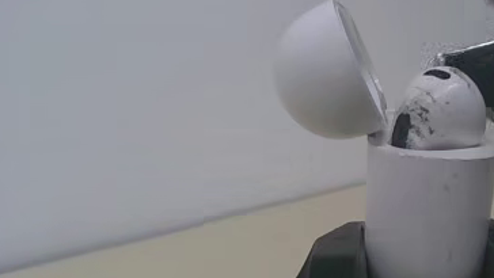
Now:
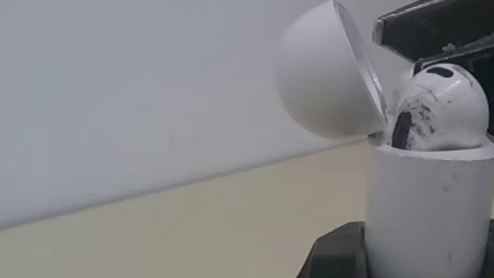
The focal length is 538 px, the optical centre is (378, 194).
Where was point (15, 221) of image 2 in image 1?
[165, 231]
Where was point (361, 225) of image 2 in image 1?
on the gripper
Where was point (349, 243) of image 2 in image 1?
on the gripper
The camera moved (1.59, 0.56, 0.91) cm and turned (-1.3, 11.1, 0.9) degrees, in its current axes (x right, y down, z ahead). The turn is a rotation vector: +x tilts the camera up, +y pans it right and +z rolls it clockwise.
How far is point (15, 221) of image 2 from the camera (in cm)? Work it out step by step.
Same point in image 1: (165, 231)
Lens distortion: too large to triangulate
Depth ≈ 52.5 cm
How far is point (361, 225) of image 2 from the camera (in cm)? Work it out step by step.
Same point in image 1: it moves with the camera, so can't triangulate
Depth ≈ 9.2 cm
